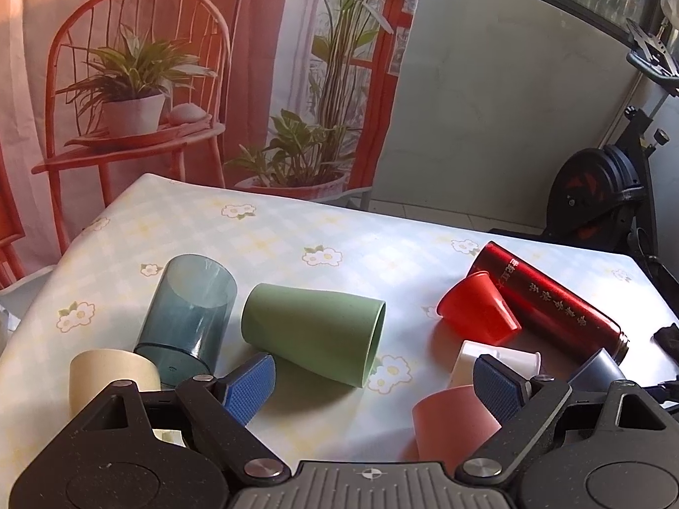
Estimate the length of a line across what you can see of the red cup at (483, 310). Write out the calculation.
Actual size ≈ 5.5 cm
Endpoints: (454, 330), (502, 298)
Size in the image = √((502 - 454)² + (330 - 298)²) = 58 px
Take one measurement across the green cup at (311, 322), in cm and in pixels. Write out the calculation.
Actual size ≈ 6.0 cm
Endpoints: (300, 366), (320, 290)
Size in the image = √((320 - 300)² + (366 - 290)²) = 79 px
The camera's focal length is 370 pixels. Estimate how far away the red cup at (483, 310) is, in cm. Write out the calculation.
Distance from the camera = focal length · actual size / size in the image = 370 · 5.5 / 58 = 35.1 cm
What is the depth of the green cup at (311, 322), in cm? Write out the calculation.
Distance from the camera = focal length · actual size / size in the image = 370 · 6.0 / 79 = 28.1 cm
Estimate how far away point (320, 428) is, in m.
0.263
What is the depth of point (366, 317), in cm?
26.3
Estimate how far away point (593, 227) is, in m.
1.129
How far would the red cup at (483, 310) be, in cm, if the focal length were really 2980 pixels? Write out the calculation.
Distance from the camera = focal length · actual size / size in the image = 2980 · 5.5 / 58 = 282.6 cm
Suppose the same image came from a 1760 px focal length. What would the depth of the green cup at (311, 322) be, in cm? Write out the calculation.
Distance from the camera = focal length · actual size / size in the image = 1760 · 6.0 / 79 = 133.7 cm
